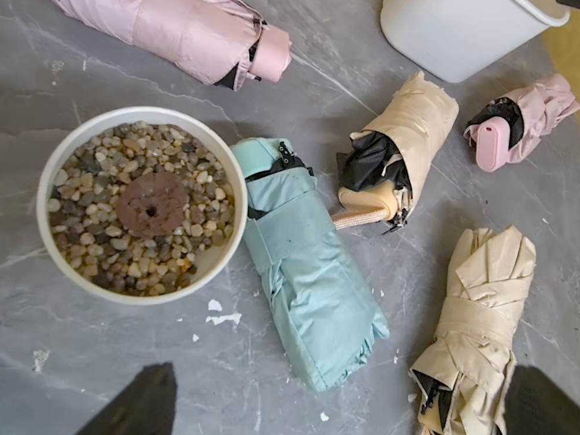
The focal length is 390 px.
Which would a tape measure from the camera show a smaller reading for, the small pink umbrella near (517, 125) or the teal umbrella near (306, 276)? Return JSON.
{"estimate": "the teal umbrella"}

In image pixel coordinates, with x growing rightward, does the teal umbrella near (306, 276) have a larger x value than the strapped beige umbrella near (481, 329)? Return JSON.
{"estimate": "no"}

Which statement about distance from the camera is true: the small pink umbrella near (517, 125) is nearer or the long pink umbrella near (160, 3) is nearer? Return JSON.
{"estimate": "the long pink umbrella is nearer"}

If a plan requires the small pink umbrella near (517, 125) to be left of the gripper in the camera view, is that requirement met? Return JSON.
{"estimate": "no"}

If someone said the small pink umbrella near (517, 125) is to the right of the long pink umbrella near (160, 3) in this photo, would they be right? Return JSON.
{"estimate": "yes"}

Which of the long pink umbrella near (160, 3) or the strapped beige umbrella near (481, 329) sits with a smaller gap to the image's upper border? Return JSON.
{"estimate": "the long pink umbrella"}

